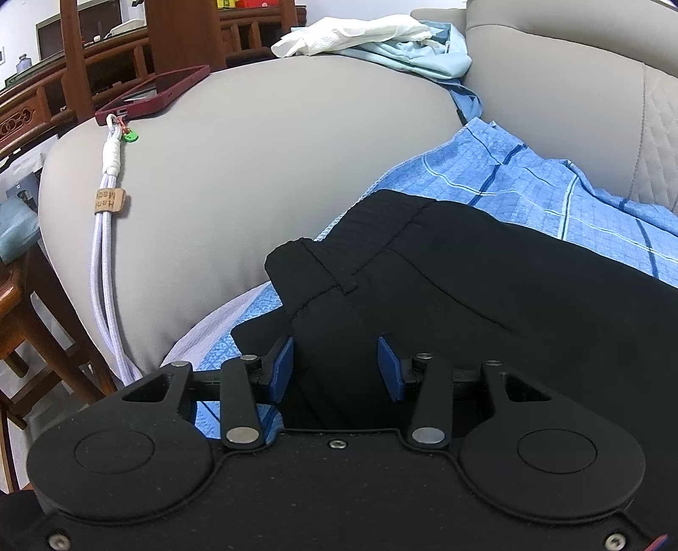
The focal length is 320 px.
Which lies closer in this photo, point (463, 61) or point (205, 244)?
point (205, 244)

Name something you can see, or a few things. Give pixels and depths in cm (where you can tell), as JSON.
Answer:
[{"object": "beige sofa", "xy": [254, 169], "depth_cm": 23.4}, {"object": "pale lilac braided strap", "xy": [106, 263], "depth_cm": 16.1}, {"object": "dark red case", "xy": [153, 96]}, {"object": "blue checked cloth", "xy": [508, 178], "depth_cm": 31.8}]

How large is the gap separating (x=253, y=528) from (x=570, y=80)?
543mm

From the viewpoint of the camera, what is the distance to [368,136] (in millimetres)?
304

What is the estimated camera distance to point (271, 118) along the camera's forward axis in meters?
0.26

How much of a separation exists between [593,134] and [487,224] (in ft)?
1.06

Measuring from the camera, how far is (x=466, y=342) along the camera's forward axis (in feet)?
0.46

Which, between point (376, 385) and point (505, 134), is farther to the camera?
point (505, 134)

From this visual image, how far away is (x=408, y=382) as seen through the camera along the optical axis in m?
0.09

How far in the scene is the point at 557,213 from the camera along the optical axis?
0.25 m

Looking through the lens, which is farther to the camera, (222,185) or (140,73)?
(140,73)

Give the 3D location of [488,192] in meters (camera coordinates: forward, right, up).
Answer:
(0.303, 0.160, 0.079)

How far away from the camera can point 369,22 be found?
1.215 ft

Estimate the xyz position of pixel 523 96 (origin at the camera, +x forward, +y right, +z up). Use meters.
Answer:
(0.368, 0.282, 0.260)

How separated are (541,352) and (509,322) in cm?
2.4

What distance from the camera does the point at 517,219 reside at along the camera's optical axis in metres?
0.24

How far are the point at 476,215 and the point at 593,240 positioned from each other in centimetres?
13.3

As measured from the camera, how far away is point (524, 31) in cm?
34.3
